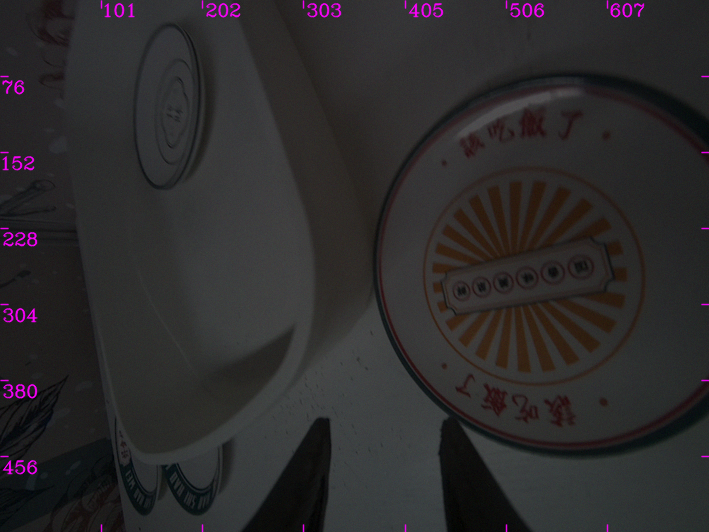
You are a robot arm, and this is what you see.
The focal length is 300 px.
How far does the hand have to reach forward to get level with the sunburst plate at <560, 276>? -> ~7.5 centimeters.
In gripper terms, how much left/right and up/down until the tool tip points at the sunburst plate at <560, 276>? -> 9.4 centimeters to the right; 1.0 centimeters up.
